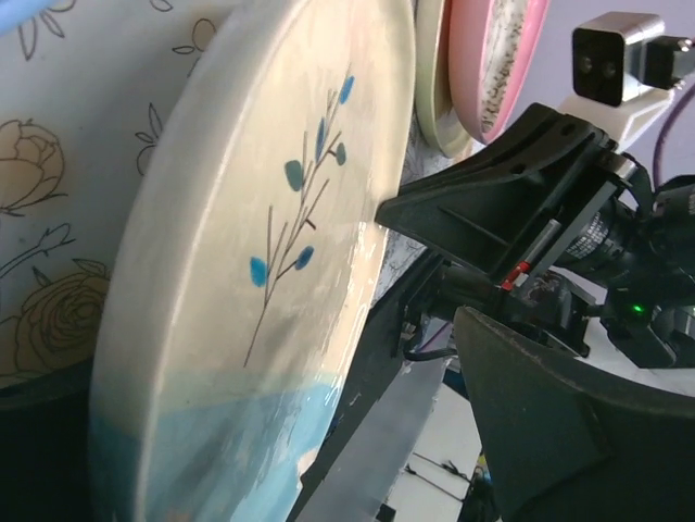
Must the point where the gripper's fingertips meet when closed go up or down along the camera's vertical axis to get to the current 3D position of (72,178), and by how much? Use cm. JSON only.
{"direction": "up", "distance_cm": 3.7}

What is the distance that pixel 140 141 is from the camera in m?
0.106

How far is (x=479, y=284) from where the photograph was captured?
1.405ft

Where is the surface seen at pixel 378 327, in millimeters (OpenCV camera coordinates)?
(32, 51, 345)

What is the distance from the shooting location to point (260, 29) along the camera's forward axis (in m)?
0.080

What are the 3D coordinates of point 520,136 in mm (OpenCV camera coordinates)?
(106, -75, 246)

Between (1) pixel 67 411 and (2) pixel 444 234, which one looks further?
(2) pixel 444 234

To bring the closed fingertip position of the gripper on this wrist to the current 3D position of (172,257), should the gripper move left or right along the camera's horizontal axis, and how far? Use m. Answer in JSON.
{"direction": "left", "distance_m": 0.025}

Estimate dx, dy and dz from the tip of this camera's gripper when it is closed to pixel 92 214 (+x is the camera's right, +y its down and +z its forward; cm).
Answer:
(-5.8, -3.0, -4.8)

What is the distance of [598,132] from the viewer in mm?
223

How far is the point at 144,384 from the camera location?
0.070 metres

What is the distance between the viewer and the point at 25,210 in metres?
0.088

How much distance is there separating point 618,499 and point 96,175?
4.74 inches

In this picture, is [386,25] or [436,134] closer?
[386,25]

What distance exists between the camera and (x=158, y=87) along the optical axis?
4.16 inches

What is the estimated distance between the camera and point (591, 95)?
25.9 centimetres

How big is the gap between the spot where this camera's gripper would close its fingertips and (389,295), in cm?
20.2

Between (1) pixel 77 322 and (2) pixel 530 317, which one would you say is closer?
(1) pixel 77 322

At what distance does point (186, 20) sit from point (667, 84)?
0.251m

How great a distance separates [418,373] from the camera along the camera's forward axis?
0.589m

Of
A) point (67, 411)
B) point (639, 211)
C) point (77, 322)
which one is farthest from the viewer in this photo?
point (639, 211)

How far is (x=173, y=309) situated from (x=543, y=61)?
0.643 meters

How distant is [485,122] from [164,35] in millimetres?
256

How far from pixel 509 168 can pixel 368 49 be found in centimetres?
11.4

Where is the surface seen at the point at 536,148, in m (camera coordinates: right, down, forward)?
(0.109, -0.064, 0.232)

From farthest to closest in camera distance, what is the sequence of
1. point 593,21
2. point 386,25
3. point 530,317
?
point 530,317 > point 593,21 > point 386,25

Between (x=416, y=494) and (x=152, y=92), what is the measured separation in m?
2.837
